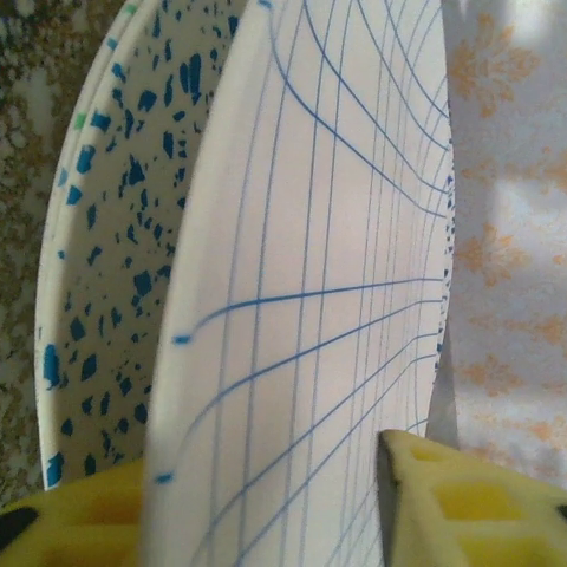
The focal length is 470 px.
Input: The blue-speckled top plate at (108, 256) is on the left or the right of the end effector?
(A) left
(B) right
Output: (A)
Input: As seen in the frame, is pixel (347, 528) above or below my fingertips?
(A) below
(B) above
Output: (A)
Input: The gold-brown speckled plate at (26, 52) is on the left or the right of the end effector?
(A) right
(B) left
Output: (B)
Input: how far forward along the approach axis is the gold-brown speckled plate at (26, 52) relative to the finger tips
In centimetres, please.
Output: 1.4 centimetres
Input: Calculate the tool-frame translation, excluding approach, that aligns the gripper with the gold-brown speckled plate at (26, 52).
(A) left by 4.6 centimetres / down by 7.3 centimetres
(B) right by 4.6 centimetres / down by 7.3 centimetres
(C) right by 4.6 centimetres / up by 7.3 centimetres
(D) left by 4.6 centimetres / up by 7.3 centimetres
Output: (D)
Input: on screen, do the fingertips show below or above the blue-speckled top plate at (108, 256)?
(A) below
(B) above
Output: (A)
